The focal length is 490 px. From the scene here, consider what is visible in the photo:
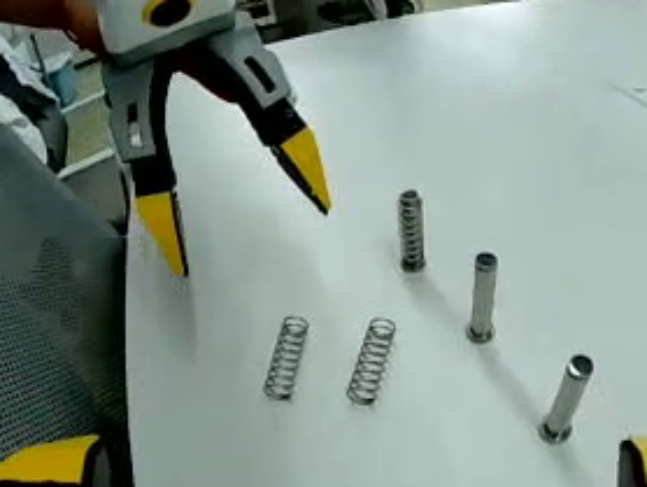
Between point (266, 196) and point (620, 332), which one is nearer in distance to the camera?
point (620, 332)

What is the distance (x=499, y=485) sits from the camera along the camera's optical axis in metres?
0.20

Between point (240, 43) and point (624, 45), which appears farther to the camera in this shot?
point (624, 45)

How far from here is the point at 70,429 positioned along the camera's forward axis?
26.0 cm

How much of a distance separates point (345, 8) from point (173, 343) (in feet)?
8.32

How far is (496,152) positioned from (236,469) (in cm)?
34.6

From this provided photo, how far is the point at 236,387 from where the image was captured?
0.27 metres

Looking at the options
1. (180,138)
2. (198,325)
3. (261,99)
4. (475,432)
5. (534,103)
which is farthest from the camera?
(180,138)

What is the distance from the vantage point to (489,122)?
1.556 feet

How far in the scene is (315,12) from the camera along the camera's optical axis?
2.62m

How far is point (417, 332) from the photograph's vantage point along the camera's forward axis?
0.935 ft

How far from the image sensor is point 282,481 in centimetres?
22.4

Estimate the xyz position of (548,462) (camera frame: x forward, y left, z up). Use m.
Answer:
(0.204, -0.106, -0.108)

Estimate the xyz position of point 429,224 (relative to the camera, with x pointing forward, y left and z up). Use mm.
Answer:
(362, -79, 14)

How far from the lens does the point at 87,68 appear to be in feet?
13.07

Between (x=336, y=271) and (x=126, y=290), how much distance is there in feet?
0.53

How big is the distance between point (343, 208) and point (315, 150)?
11.7 cm
